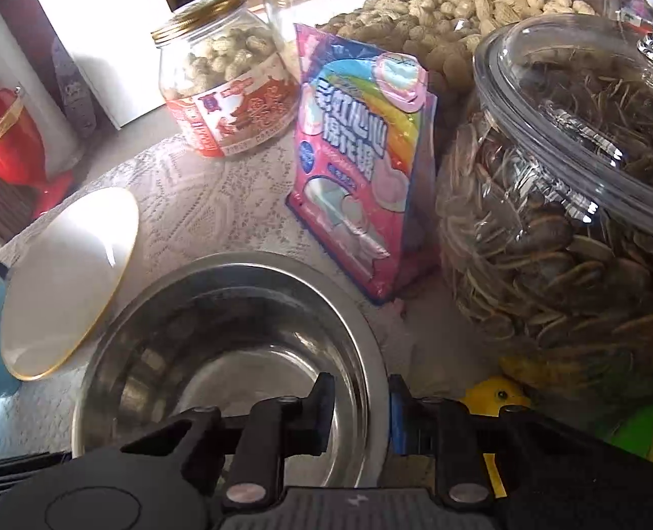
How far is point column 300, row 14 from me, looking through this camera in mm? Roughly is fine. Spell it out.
two hundred thirty-three millimetres
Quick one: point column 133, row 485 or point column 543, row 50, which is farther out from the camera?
point column 543, row 50
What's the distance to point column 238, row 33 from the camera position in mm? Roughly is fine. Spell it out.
two hundred sixty-seven millimetres
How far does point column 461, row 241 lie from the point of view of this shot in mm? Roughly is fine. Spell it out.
one hundred thirty-five millimetres
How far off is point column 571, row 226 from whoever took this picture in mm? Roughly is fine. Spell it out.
ninety-one millimetres
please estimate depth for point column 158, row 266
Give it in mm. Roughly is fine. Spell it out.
two hundred eighty-seven millimetres
